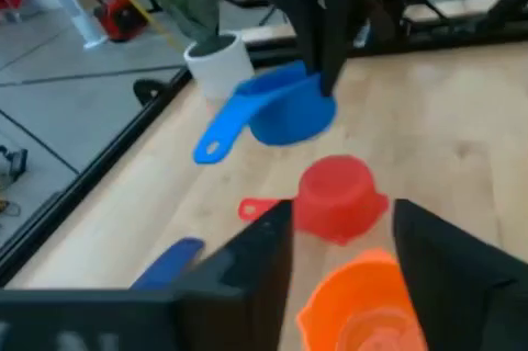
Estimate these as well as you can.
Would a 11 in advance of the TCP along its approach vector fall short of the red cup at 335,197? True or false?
false

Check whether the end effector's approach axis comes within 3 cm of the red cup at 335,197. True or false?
false

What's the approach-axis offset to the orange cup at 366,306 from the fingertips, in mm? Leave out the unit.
113

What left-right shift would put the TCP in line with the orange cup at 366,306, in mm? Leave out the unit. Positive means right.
28

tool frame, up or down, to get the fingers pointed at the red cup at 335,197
down

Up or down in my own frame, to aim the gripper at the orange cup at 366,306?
down

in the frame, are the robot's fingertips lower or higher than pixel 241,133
lower

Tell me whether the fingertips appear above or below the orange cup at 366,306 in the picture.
above

